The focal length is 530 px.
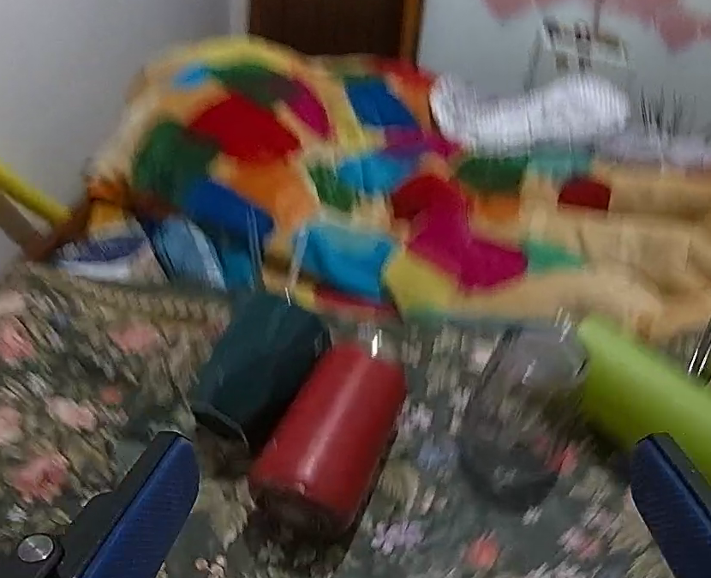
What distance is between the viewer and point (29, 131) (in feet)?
4.166

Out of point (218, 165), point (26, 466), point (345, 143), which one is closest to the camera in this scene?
point (26, 466)

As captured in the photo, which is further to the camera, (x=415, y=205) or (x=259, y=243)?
(x=415, y=205)

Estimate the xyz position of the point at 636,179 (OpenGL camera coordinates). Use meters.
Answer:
(0.437, 0.173, -0.730)

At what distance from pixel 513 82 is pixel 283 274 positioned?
177.2 centimetres

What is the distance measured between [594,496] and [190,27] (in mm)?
2490

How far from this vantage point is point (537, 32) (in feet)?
6.096

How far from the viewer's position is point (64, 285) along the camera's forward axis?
0.583 metres

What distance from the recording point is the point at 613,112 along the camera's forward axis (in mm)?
910

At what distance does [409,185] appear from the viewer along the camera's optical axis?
75.3 cm

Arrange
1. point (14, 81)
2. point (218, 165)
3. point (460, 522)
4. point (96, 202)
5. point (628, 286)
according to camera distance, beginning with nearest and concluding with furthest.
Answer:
point (460, 522) → point (628, 286) → point (218, 165) → point (96, 202) → point (14, 81)

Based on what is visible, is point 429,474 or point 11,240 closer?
point 429,474

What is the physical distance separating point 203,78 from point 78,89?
986 millimetres

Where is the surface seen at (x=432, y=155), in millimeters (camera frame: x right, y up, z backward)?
(121, 215, -825)

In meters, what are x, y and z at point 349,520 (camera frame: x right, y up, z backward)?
(-0.005, -0.122, -0.260)

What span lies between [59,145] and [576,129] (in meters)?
1.464

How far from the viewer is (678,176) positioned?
27.62 inches

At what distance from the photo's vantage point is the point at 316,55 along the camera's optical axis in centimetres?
262.9

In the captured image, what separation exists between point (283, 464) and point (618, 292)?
509 millimetres

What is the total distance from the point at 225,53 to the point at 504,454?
0.871 meters

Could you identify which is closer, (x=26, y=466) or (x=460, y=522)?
(x=460, y=522)

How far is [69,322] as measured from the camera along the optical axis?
52.5cm

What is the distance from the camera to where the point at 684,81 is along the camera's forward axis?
180.0 cm
